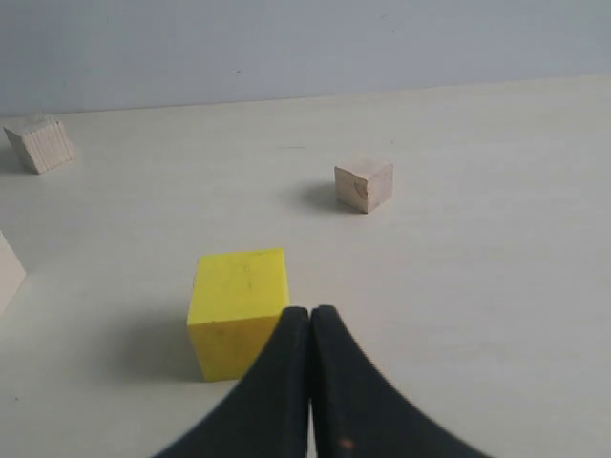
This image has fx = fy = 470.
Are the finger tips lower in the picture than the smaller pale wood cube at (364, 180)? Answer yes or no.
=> Yes.
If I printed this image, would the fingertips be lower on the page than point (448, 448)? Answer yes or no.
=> No.
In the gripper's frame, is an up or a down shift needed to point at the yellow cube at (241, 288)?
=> To aim directly at the yellow cube at (241, 288), the end effector must shift, in its own frame, down.
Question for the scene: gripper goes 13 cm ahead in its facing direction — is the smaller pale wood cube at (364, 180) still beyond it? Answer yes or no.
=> Yes
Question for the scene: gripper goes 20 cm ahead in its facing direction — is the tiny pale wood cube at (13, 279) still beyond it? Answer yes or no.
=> Yes
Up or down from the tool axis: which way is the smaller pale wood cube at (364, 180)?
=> To aim directly at the smaller pale wood cube at (364, 180), the end effector must shift, in its own frame, down.
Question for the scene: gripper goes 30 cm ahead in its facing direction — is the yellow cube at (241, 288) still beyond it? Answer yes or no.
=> No
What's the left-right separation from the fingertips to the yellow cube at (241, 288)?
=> Measured left/right from the fingertips, the yellow cube at (241, 288) sits 4.0 cm left.
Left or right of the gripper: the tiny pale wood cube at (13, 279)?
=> To grasp the tiny pale wood cube at (13, 279), the jaws have to slide left.
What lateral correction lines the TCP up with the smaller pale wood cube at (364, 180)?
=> The lateral shift required before the jaws line up with the smaller pale wood cube at (364, 180) is 5.7 cm right.
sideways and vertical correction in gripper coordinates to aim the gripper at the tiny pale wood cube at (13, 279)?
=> Aligning the claw with the tiny pale wood cube at (13, 279) in the gripper frame takes 24.5 cm left and 12.2 cm down.
